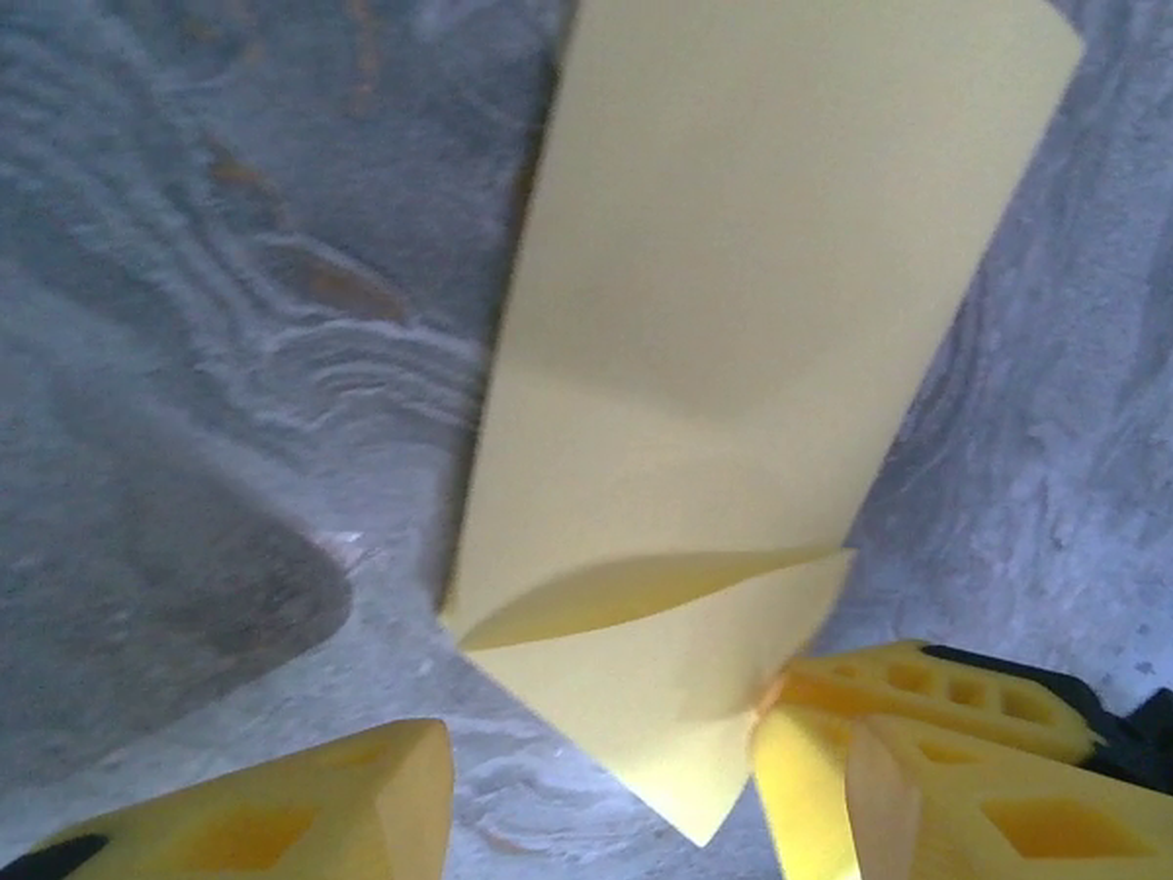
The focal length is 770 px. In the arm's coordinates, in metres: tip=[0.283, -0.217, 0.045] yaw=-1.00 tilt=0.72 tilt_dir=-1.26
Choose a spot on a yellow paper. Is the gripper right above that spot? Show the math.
Yellow paper: pixel (775, 186)
Spot straight below the gripper: (506, 612)
Offset right in the image ≈ 0.049 m
Offset up in the image ≈ 0.053 m
Image right, in the arm's axes = (cos(yaw), sin(yaw)) = (cos(-1.00), sin(-1.00)) = (0.540, -0.841)
Image up, in the arm's axes = (-sin(yaw), cos(yaw)) = (0.841, 0.540)
Move = offset right × image right + offset up × image up = 0.049 × (0.540, -0.841) + 0.053 × (0.841, 0.540) = (0.071, -0.013) m
New position = tip + move = (0.283, -0.217) + (0.071, -0.013) = (0.354, -0.230) m
Distance to move = √(0.071² + (-0.013)²) = 0.072 m
Lined up (within 0.02 m)? 0.072 ≥ 0.02, so no
